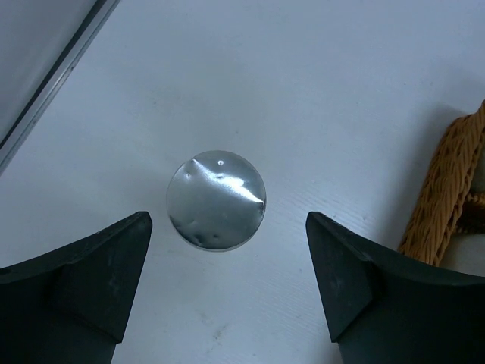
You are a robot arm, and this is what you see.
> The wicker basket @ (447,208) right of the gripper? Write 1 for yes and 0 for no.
1
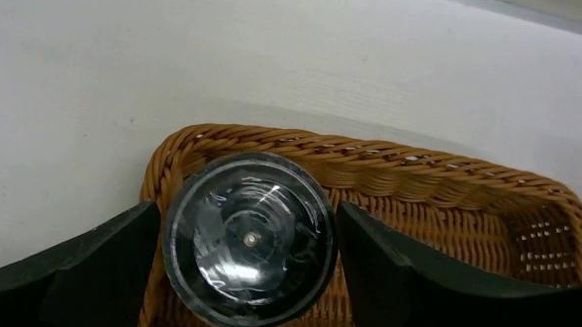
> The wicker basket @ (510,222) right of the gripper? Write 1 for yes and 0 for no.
1
